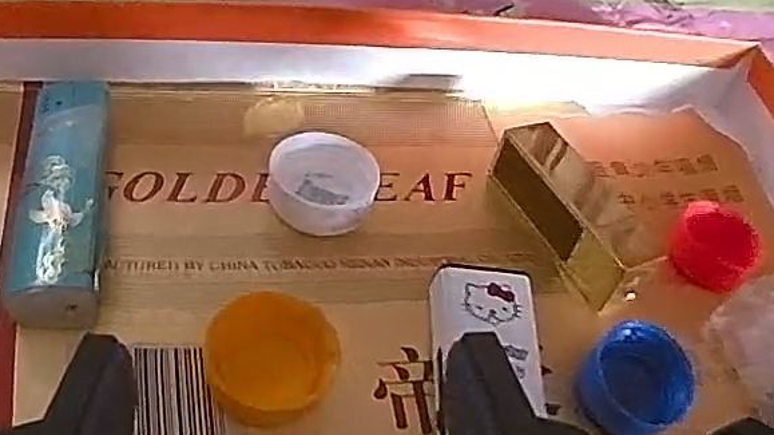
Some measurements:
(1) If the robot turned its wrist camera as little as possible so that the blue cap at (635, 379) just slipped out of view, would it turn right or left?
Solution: left
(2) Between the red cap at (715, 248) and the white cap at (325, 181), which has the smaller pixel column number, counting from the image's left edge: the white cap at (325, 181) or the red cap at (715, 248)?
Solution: the white cap
